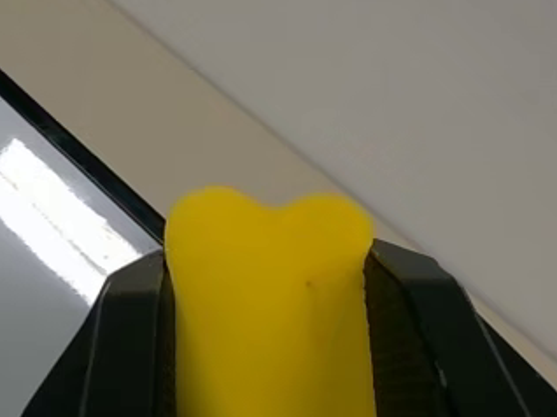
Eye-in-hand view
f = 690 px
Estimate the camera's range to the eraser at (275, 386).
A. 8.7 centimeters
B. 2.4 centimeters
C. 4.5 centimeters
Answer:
A
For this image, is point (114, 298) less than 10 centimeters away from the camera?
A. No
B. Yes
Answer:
B
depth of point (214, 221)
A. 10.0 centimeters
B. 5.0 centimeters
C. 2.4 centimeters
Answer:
A
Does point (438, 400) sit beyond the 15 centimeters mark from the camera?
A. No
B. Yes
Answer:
A
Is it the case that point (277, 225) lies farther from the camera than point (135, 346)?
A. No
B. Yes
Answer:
B
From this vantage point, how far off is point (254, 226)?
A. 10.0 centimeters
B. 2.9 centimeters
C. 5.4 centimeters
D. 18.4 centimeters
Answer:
A
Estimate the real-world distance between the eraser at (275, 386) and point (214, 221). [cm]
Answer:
2.6 centimeters
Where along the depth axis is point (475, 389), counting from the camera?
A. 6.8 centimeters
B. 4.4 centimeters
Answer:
A
